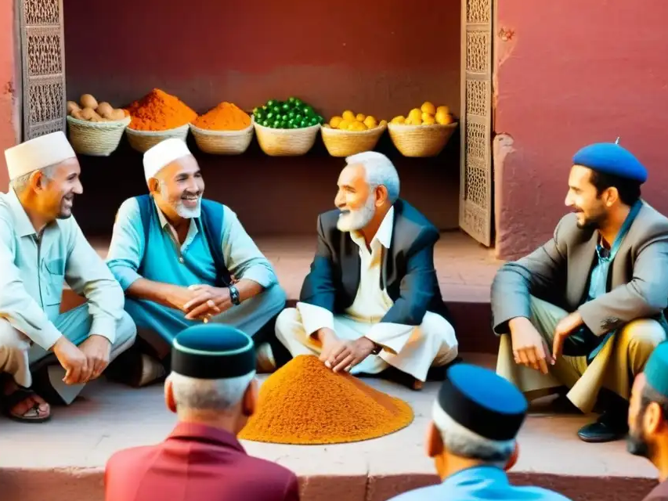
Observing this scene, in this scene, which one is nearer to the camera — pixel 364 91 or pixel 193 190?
pixel 193 190

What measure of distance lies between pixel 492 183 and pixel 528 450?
6.91 feet

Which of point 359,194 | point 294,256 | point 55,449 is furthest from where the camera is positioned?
point 294,256

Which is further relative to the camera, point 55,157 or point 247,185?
point 247,185

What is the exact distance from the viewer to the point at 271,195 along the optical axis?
296 inches

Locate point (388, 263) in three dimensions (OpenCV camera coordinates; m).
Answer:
(0.24, 0.06, 5.02)

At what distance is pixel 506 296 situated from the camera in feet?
15.0

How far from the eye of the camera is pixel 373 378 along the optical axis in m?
5.10

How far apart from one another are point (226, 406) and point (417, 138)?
14.2ft

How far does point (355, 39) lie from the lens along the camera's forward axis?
7.33 metres

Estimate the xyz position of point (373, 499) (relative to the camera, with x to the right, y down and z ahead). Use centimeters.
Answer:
(14, 87, 393)

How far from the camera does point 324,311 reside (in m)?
4.91

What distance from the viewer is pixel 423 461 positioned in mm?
4051

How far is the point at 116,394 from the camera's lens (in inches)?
193

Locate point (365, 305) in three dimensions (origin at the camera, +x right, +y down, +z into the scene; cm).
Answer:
(14, 25, 508)

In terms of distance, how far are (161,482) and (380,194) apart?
265 cm

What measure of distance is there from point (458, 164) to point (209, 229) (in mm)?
2655

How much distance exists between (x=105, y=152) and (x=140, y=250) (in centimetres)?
161

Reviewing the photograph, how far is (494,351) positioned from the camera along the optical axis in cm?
542

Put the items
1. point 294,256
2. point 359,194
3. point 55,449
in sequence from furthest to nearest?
point 294,256 > point 359,194 > point 55,449

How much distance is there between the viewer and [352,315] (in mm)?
5141

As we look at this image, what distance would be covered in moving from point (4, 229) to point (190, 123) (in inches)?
101

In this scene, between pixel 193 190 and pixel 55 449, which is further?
pixel 193 190
